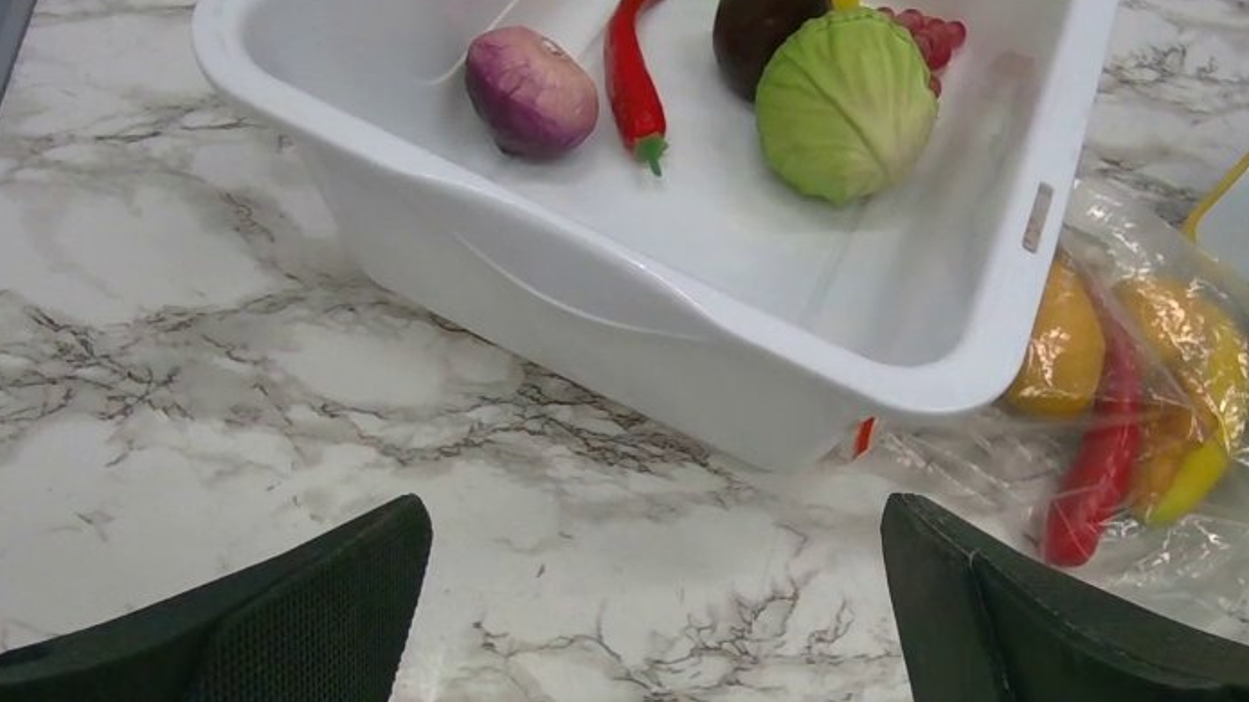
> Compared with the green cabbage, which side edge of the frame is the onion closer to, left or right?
left
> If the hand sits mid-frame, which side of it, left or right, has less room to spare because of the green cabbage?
right
